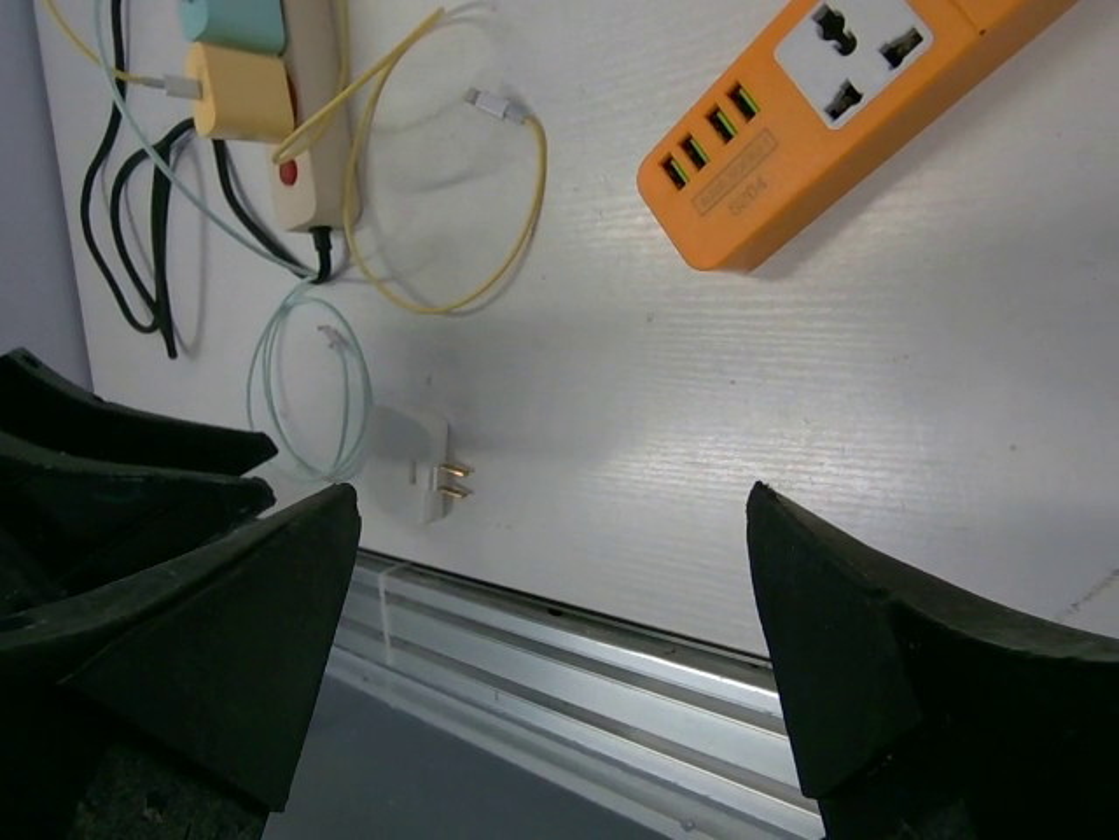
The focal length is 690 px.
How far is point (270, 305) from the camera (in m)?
0.474
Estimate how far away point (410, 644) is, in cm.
42.8
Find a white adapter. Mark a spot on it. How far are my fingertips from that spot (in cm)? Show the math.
Where the fingertips would meet: pixel (548, 502), depth ≈ 14.9 cm
White adapter: pixel (413, 473), depth ≈ 38.3 cm
Forward = object depth − fingertip depth = 38.3 − 14.9 = 23.4 cm
Right of the fingertips ≈ -8.4 cm
Down from the fingertips ≈ 1.3 cm
Distance = √(forward² + right² + down²) = √(23.4² + (-8.4)² + 1.3²) = 24.9 cm
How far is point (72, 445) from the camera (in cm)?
31.0
